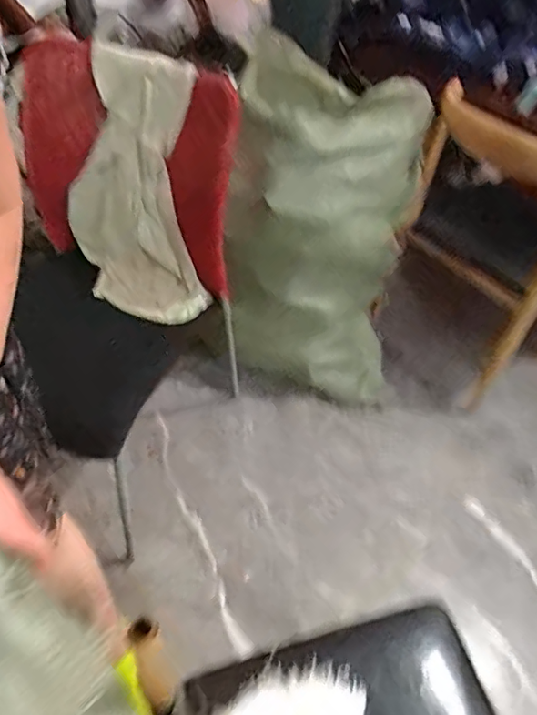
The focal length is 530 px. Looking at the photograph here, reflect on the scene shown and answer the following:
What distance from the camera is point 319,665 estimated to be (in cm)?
67.9

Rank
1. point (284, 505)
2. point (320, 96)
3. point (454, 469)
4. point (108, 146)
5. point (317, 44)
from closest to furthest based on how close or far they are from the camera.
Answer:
point (108, 146) → point (320, 96) → point (284, 505) → point (454, 469) → point (317, 44)

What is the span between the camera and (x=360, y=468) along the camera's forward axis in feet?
4.809

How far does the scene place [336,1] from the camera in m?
1.733

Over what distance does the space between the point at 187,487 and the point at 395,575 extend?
55.1 cm

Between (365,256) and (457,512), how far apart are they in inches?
27.19

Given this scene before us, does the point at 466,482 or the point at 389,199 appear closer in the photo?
the point at 389,199

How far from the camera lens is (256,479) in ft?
4.671

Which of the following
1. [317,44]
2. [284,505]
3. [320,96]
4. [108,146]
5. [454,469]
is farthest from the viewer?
[317,44]

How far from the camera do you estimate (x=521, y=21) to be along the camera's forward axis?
1.536 m

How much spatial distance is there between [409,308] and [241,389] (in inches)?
23.88

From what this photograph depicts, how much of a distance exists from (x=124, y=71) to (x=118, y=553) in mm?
1046

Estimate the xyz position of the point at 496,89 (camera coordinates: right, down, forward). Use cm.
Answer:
(72.5, -85.2, 169.9)

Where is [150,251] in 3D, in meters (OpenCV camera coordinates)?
(-0.250, -0.225, 1.134)

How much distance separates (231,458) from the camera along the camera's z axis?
1.455 meters

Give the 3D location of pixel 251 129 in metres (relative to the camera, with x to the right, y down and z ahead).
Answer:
(-0.037, -0.502, 1.177)

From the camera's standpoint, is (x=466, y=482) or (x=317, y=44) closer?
(x=466, y=482)

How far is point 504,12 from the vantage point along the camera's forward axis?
5.254 feet

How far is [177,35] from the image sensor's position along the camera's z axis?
91.39 inches

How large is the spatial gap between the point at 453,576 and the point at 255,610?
47.8 cm

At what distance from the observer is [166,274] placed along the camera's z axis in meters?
1.143

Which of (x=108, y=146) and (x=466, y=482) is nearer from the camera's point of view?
(x=108, y=146)

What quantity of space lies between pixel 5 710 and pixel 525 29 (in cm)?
190.7
